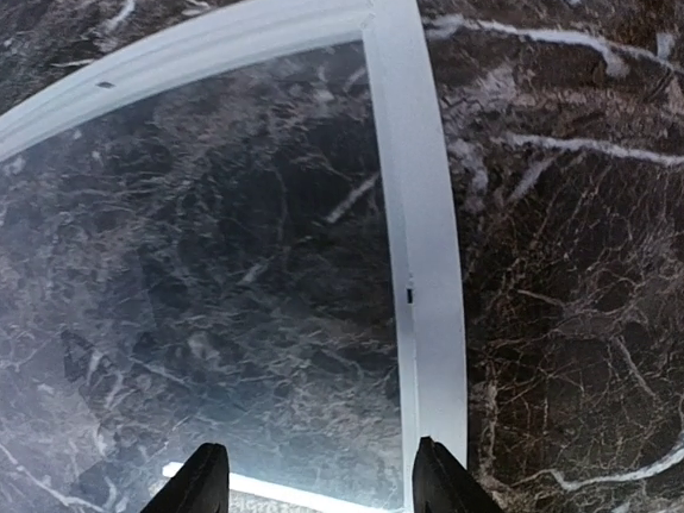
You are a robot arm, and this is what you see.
In this photo, of pixel <572, 256> and pixel <201, 211>, the more distant one is pixel <201, 211>.
From the lens, pixel <566, 502> is about 0.12 m away.
The depth of pixel <42, 150> is 0.18 m.
Pixel <569, 135> appears at a camera distance of 0.12 m.
Along the camera's viewing axis, pixel <559, 508> is 0.12 m out.
A string stretched from pixel <559, 508> to pixel <572, 256> would measure 0.09 m.
Pixel <622, 39> appears at a camera distance of 0.11 m.
